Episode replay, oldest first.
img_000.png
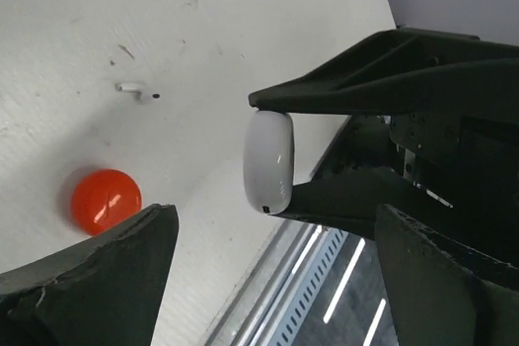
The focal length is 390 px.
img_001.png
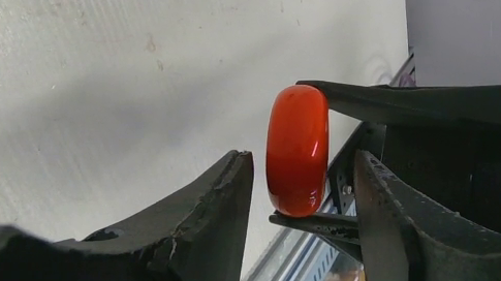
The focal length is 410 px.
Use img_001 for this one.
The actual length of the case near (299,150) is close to 0.048 m.
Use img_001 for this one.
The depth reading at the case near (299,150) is 0.138 m.
